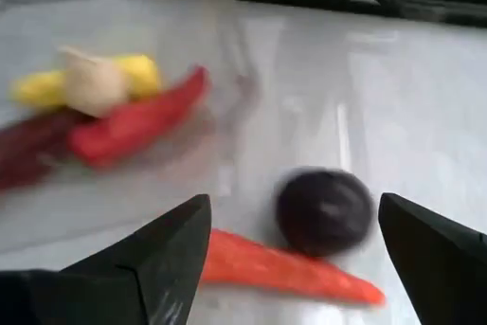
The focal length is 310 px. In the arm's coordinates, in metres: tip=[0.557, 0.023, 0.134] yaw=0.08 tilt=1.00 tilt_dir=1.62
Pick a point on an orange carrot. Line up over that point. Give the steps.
Orange carrot: pixel (243, 262)
Spot straight below the gripper: (274, 280)
Gap right in the image ≈ -0.019 m
Gap up in the image ≈ 0.008 m
Image right, in the arm's axes = (cos(yaw), sin(yaw)) = (cos(0.08), sin(0.08)) = (0.997, 0.080)
Image up, in the arm's axes = (-sin(yaw), cos(yaw)) = (-0.080, 0.997)
Move = gap right · image right + gap up · image up = -0.019 · (0.997, 0.080) + 0.008 · (-0.080, 0.997) = (-0.020, 0.006) m
Goal = tip + move = (0.557, 0.023) + (-0.020, 0.006) = (0.537, 0.029) m
Length of the move = √((-0.020)² + 0.006²) = 0.021 m
Lined up before moving (within 0.02 m)? 0.021 ≥ 0.02, so no
